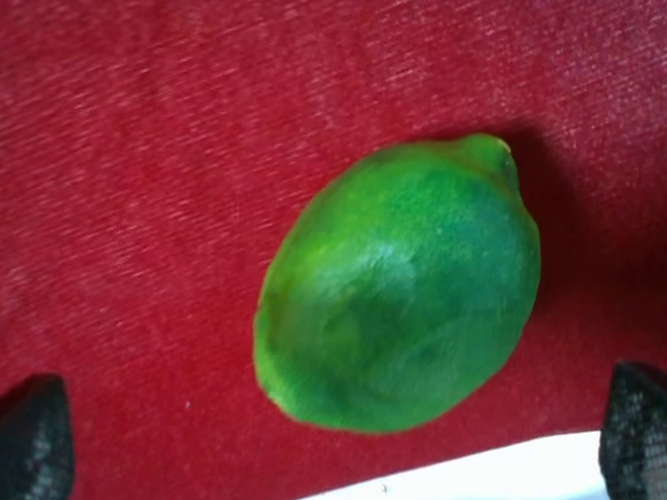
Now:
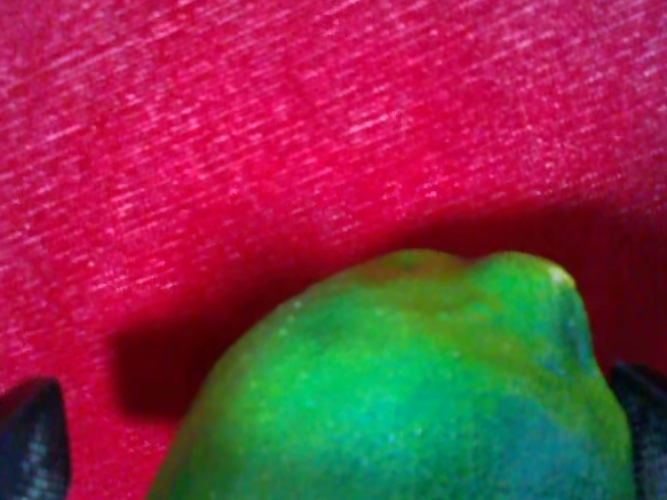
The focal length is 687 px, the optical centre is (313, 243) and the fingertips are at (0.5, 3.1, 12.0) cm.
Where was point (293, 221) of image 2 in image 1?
[351, 134]
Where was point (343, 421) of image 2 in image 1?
[392, 189]
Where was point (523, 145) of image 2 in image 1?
[488, 92]
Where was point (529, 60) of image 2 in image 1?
[492, 41]
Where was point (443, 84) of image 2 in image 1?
[444, 53]
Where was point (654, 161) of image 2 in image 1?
[562, 104]
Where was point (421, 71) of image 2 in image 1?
[432, 45]
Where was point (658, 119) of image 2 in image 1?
[564, 79]
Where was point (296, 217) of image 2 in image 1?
[353, 132]
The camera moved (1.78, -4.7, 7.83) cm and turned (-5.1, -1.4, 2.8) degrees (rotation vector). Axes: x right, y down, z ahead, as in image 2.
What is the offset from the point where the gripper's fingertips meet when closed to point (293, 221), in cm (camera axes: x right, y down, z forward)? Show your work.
Match in image 1: (351, 134)
Lens distortion: small
Without the rotation = (351, 134) rotated by (5.1, 1.4, -2.8) degrees = (362, 68)
Parallax in y = 68 - 221 = -153 px
Pixels from centre = 68 - 243 = -175 px
Depth = (focal length * move down - pixels from centre * move ahead) / parallax = (687 * (-4.7) - (-175) * 7.83) / (-153) = (-3228.9 - (-1370.25)) / (-153) = -1858.65 / (-153) = 12.1 cm
Right of the camera = (x - centre x) * depth / focal length = (293 - 313) * 12.1 / 687 = -0.4 cm
Down from the camera = (y - centre y) * depth / focal length = (221 - 243) * 12.1 / 687 = -0.4 cm
From the fingertips = (right, down, depth) - fingertips = (-0.4, -0.4, 12.1) - (0.5, 3.1, 12.0) = (-0.9, -3.5, 0.1) cm
Between the fingers? no
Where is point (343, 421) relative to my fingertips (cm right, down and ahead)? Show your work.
Match in image 1: (392, 189)
Lens distortion: small
Without the rotation = (392, 189) rotated by (5.1, 1.4, -2.8) degrees = (406, 122)
Parallax in y = 122 - 421 = -299 px
Pixels from centre = 122 - 243 = -121 px
Depth = (focal length * move down - pixels from centre * move ahead) / parallax = (687 * (-4.7) - (-121) * 7.83) / (-299) = (-3228.9 - (-947.43)) / (-299) = -2281.47 / (-299) = 7.6 cm
Right of the camera = (x - centre x) * depth / focal length = (343 - 313) * 7.6 / 687 = 0.3 cm
Down from the camera = (y - centre y) * depth / focal length = (421 - 243) * 7.6 / 687 = 2.0 cm
From the fingertips = (right, down, depth) - fingertips = (0.3, 2.0, 7.6) - (0.5, 3.1, 12.0) = (-0.2, -1.1, -4.4) cm
Between the fingers? no
